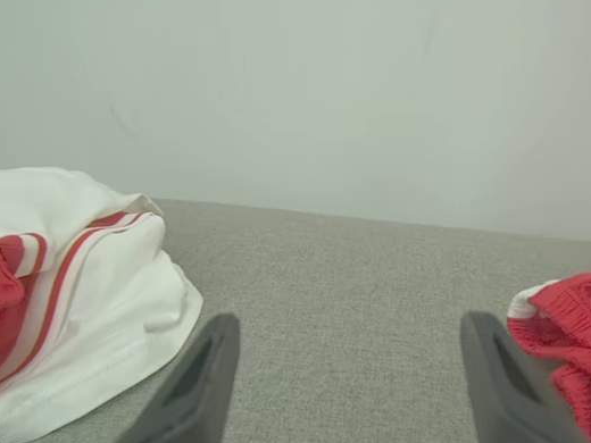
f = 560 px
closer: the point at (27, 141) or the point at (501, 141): The point at (501, 141)
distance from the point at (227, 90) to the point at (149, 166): 0.128 meters
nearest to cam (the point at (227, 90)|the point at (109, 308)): The point at (109, 308)
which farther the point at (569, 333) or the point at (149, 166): The point at (149, 166)
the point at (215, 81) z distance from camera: 0.602 meters
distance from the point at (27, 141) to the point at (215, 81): 0.235 meters
